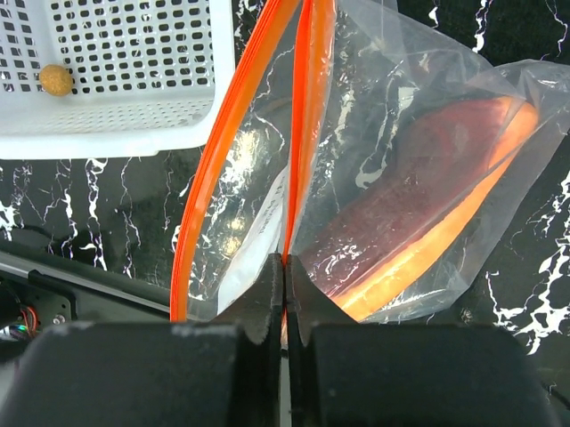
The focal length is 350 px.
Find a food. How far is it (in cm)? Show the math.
Pixel: (56, 80)
Opposite edges: (56, 65), (56, 95)
Apparent span = 95 - 65 = 30 px
Actual span: about 2.8 cm
Depth = focal length * actual span / apparent span = 350 * 2.8 / 30 = 32.7 cm
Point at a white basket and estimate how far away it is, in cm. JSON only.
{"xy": [141, 60], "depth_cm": 32.5}
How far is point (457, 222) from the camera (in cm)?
28.4
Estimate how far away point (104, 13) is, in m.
0.319
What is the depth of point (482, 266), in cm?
31.6
